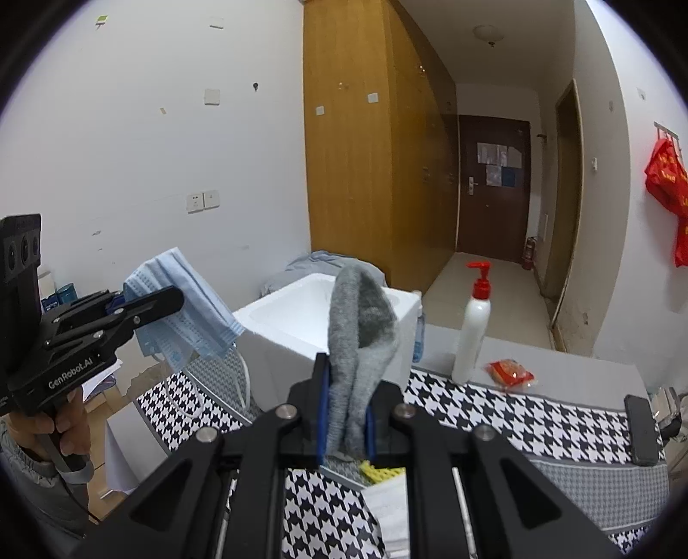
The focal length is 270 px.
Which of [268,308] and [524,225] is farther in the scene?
[524,225]

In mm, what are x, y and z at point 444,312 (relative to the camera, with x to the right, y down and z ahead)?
(840, 166, 2106)

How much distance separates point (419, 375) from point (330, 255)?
52.80 inches

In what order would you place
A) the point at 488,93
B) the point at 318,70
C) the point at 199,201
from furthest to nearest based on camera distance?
the point at 488,93 > the point at 318,70 > the point at 199,201

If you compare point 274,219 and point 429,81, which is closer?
point 274,219

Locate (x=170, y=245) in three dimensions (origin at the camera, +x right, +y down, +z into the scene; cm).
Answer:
(-75.4, -20.5, 94.9)

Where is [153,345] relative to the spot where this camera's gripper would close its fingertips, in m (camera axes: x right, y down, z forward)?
(-0.153, 0.006, 0.038)

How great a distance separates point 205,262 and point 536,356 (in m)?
1.292

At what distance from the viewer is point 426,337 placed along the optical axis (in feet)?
1.697

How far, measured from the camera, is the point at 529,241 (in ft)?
9.464

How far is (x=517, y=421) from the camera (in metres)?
0.295

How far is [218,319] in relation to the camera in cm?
17.1

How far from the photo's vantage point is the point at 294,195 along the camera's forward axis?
5.027 feet

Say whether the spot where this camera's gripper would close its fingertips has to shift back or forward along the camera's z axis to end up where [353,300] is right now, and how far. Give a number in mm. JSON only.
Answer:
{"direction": "back", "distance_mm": 25}

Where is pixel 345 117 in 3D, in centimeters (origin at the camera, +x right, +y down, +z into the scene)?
(0.8, -101.2, 128.2)

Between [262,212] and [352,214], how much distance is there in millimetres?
523

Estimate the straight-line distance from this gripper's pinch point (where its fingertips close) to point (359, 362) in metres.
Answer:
0.033

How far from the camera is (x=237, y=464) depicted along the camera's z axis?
0.061 metres

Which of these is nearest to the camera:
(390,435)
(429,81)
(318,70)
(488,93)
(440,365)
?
(390,435)

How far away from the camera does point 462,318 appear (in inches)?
78.84

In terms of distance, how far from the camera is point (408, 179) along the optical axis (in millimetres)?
1529

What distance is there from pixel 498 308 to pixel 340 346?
2431mm

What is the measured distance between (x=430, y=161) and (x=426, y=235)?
24.90 inches

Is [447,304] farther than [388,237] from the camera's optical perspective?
Yes

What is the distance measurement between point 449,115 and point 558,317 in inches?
98.19

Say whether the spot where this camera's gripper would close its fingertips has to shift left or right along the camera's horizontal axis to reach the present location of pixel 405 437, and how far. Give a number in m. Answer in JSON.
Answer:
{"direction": "right", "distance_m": 0.017}

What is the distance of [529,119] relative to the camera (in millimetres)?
2282
